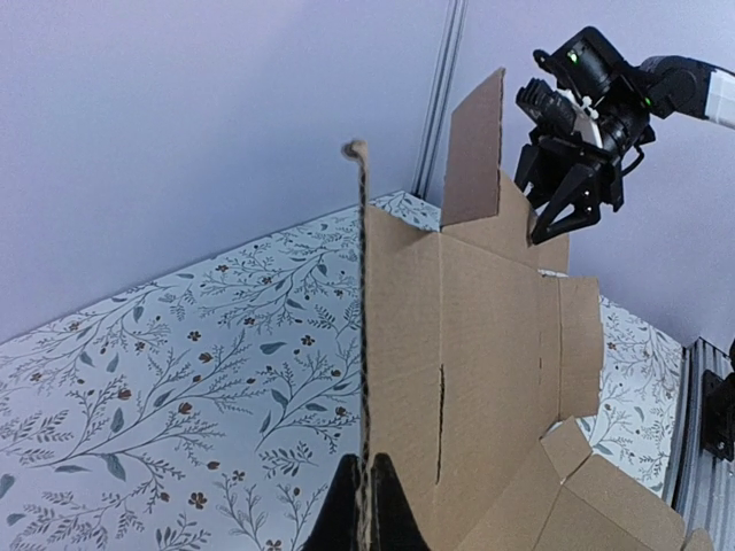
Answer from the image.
> Distance from camera to point (455, 43): does it exceed 0.44 metres? Reply YES or NO.
YES
> Give me the direct distance from point (331, 313) to point (32, 344). Use a full sentence.
The estimated distance from point (32, 344) to point (331, 313) is 0.412 metres.
> distance from camera to point (32, 344)? Use a full sentence.
The distance from the camera to point (32, 344) is 0.373 metres.
